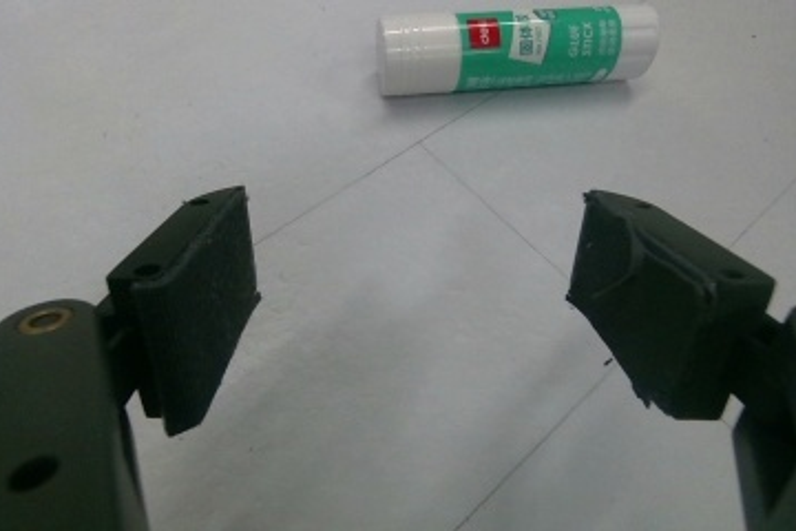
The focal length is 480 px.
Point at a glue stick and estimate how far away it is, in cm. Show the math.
Position in the image: (487, 49)
Endpoints: (380, 55), (658, 43)
Span in the image = √((658 − 380)² + (55 − 43)²) = 278 px
Actual span ≈ 9.5 cm
Depth = focal length × actual span / span in the image = 480 × 9.5 / 278 = 16.4 cm
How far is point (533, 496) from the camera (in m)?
0.114
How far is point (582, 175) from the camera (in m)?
0.159
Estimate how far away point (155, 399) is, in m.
0.078
